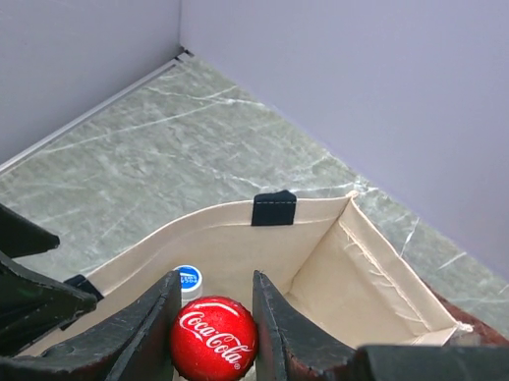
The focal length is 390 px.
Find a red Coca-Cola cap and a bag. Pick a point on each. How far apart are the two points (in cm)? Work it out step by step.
Red Coca-Cola cap: at (214, 329), depth ≈ 9.0 cm
Bag: at (318, 249), depth ≈ 42.2 cm
Gap across the image ≈ 10.1 cm
Depth gap = 42.2 - 9.0 = 33.2 cm
Straight-line distance = sqrt(gap across the image^2 + depth gap^2) = sqrt(10.1^2 + 33.2^2) = 34.7 cm
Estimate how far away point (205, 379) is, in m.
0.043
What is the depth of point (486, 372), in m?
0.034
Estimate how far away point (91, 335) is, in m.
0.087
